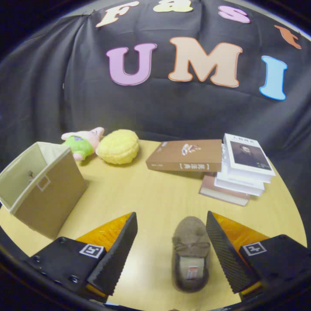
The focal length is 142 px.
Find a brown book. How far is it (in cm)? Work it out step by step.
Position in the image: (185, 157)
Opposite edges: (149, 157), (222, 157)
Apparent size = 222 - 149 = 73 px
Real size: about 26.1 cm
Depth = focal length * real size / apparent size = 142 * 26.1 / 73 = 50.8 cm
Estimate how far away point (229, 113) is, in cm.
66.1
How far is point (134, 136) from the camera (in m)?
0.552
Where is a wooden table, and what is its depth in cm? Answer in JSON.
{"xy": [157, 199], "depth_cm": 41.1}
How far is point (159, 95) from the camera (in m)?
0.676
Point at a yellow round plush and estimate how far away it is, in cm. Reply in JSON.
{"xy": [118, 147], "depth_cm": 48.1}
